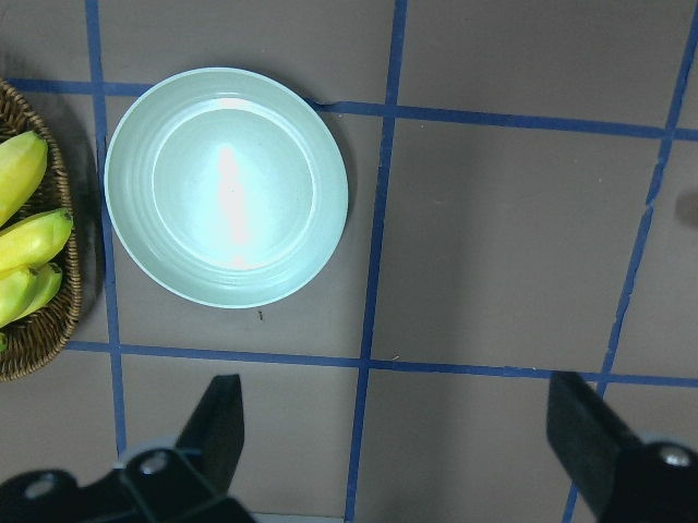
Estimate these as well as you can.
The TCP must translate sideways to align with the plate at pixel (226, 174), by 0.128m left.
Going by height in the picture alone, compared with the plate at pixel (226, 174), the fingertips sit lower.
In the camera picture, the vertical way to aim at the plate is up.
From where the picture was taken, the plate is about 0.428m away.
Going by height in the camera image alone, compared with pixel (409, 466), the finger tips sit higher.
